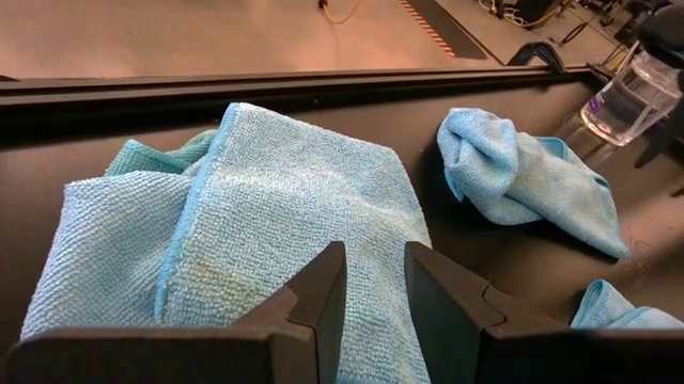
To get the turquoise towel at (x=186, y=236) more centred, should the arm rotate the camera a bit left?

yes

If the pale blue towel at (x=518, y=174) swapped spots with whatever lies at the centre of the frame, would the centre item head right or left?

right

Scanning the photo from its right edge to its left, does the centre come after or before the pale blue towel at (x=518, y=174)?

after

